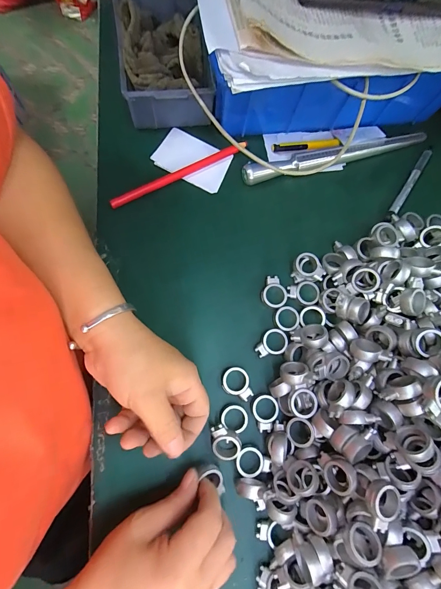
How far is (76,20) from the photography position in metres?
1.43

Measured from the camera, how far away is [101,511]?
266 millimetres

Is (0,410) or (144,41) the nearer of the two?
(0,410)

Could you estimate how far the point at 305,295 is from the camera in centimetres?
32.0

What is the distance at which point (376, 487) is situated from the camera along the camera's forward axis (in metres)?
0.23

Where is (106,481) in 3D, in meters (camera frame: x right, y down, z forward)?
(-0.103, 0.169, 0.271)

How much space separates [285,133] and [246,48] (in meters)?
0.13

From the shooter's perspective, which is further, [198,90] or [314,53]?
[198,90]

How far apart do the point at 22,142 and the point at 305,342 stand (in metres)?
0.30

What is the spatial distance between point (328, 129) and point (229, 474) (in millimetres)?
398

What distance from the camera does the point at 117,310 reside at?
225 mm

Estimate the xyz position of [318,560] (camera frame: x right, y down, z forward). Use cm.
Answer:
(7.7, 20.9, 23.6)

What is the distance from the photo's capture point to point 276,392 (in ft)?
0.93

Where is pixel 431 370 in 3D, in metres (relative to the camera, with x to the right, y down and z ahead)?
(0.170, 0.061, 0.241)

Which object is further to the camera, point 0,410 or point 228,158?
point 228,158

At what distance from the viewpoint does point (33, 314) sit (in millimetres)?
194

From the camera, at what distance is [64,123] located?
124.1 centimetres

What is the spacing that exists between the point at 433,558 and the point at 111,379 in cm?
27.4

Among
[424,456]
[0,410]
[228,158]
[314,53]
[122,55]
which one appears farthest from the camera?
[228,158]

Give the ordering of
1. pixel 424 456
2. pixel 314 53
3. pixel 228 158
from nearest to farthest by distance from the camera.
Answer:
pixel 424 456 → pixel 314 53 → pixel 228 158

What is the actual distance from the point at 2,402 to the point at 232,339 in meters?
0.19

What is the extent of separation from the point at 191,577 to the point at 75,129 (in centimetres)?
147.5

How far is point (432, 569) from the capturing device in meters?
0.23
